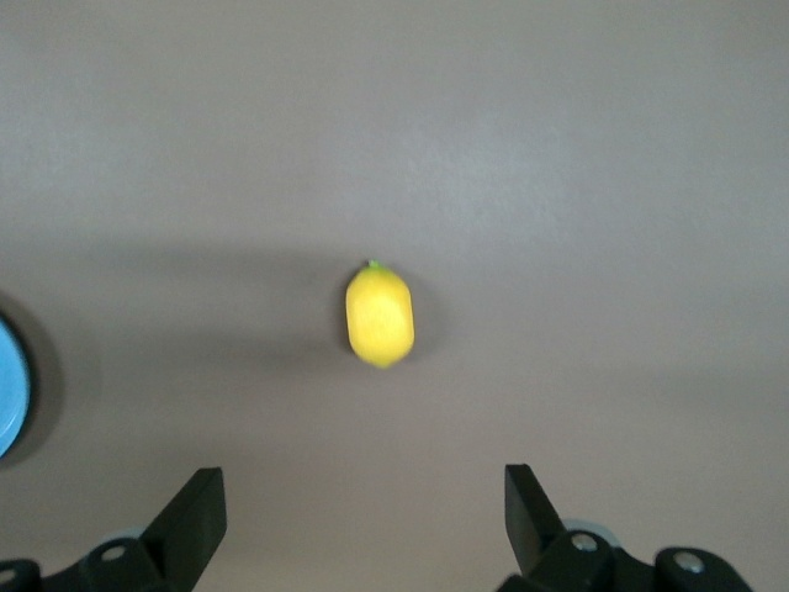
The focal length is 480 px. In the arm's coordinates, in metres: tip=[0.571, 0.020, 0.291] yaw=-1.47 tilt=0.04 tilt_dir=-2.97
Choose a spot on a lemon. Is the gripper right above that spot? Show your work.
Lemon: at (379, 311)
Going straight down, the gripper lands at: (380, 328)
Error right in the image ~ -0.001 m
Error up in the image ~ 0.014 m
Image right, in the arm's axes = (cos(yaw), sin(yaw)) = (cos(-1.47), sin(-1.47)) = (0.101, -0.995)
Image up, in the arm's axes = (-sin(yaw), cos(yaw)) = (0.995, 0.101)
Move = error right * image right + error up * image up = -0.001 * (0.101, -0.995) + 0.014 * (0.995, 0.101) = (0.014, 0.002) m
Target = tip + move = (0.571, 0.020) + (0.014, 0.002) = (0.585, 0.022) m
Length of the move = sqrt(0.014**2 + 0.002**2) = 0.014 m
Lined up (within 0.02 m)? 0.014 < 0.02, so yes
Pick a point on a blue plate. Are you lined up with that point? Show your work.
Blue plate: at (15, 370)
Going straight down, the gripper lands at: (380, 328)
Error right in the image ~ -0.342 m
Error up in the image ~ -0.046 m
Image right, in the arm's axes = (cos(yaw), sin(yaw)) = (cos(-1.47), sin(-1.47)) = (0.101, -0.995)
Image up, in the arm's axes = (-sin(yaw), cos(yaw)) = (0.995, 0.101)
Move = error right * image right + error up * image up = -0.342 * (0.101, -0.995) + (-0.046) * (0.995, 0.101) = (-0.080, 0.336) m
Target = tip + move = (0.571, 0.020) + (-0.080, 0.336) = (0.491, 0.356) m
Length of the move = sqrt((-0.080)**2 + 0.336**2) = 0.345 m
Lined up (within 0.02 m)? 0.345 >= 0.02, so no
